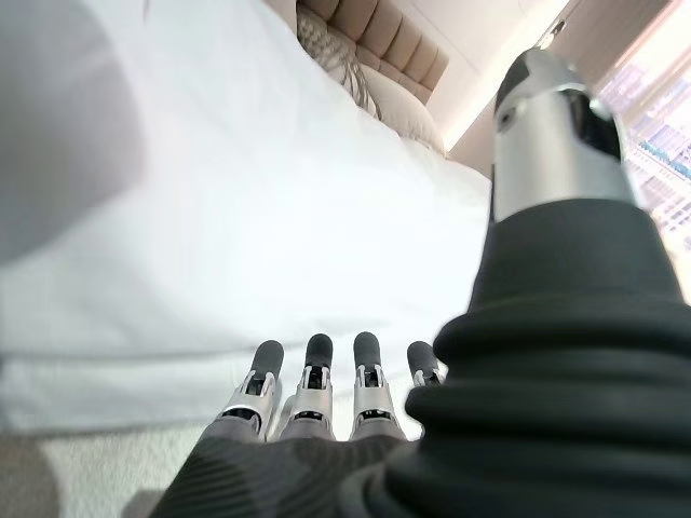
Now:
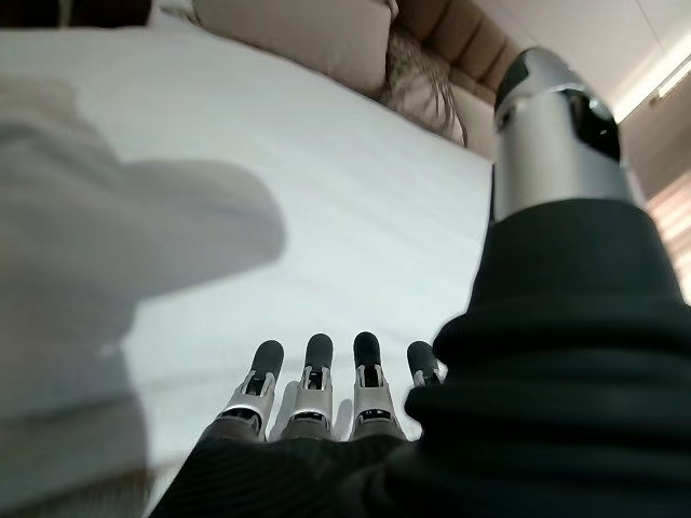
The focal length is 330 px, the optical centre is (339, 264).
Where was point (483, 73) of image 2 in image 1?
[385, 51]
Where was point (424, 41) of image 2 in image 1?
[329, 20]
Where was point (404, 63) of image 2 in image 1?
[315, 44]
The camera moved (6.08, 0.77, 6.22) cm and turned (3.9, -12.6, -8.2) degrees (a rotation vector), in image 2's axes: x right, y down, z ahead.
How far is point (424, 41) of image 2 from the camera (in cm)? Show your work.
Match in image 1: (329, 20)
Lens distortion: small
Without the rotation = (329, 20) rotated by (-3.9, 12.6, 8.2) degrees = (434, 53)
Shift in y = 53 - 41 = 12 px
Pixels from centre = 53 - 264 = -211 px
Depth = (focal length × move down - pixels from centre × move ahead) / shift = (330 × 0.77 - (-211) × 6.22) / 12 = (254.1 - (-1312.42)) / 12 = 1566.52 / 12 = 130.5 cm
